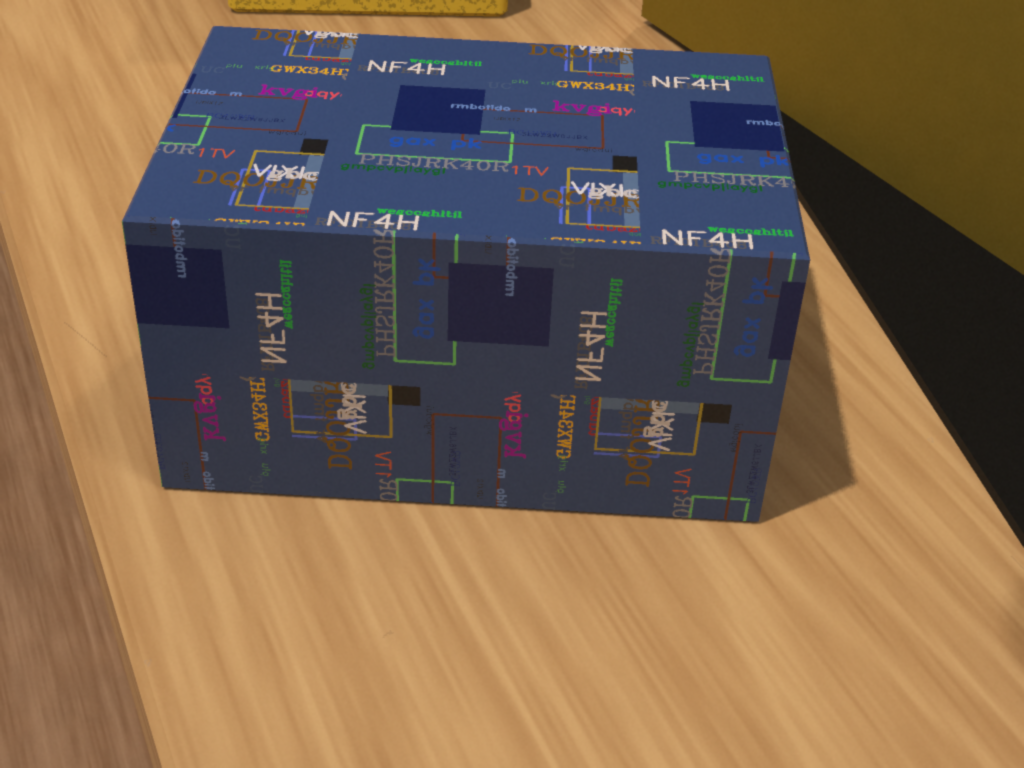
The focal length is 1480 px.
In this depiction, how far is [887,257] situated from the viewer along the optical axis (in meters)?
0.373

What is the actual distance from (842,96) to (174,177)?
0.209 meters

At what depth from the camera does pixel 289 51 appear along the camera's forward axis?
312 millimetres

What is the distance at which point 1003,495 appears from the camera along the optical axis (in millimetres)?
305

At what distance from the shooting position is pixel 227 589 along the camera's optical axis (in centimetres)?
28.0

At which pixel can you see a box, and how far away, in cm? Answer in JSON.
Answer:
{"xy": [469, 273], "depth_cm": 26.4}

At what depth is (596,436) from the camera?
286 millimetres

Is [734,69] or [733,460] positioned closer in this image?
[733,460]

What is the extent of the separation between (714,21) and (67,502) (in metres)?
1.013

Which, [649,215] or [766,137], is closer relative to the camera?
[649,215]

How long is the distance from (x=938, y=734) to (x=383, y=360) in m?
0.120

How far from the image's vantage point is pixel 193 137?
28.2cm

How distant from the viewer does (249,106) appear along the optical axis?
292mm

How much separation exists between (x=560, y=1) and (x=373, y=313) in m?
0.252

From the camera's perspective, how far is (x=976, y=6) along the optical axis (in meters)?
0.356

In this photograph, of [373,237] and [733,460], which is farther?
[733,460]

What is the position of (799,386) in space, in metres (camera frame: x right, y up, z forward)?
(0.065, -0.001, 0.335)

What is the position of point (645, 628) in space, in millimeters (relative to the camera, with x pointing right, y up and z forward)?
(25, -46, 276)
